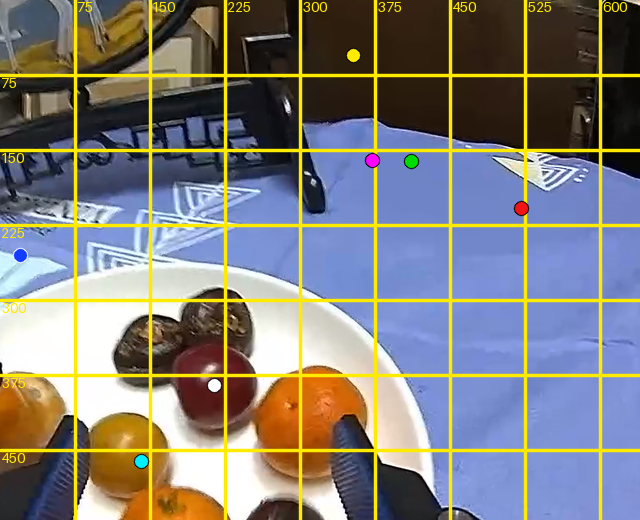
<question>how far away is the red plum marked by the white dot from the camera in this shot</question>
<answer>19.9cm</answer>
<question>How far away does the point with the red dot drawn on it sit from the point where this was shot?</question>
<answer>40.3cm</answer>
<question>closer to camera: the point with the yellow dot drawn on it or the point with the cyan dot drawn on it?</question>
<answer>the point with the cyan dot drawn on it</answer>
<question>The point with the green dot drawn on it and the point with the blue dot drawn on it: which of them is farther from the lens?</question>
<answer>the point with the green dot drawn on it</answer>
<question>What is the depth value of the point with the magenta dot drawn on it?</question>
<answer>48.0cm</answer>
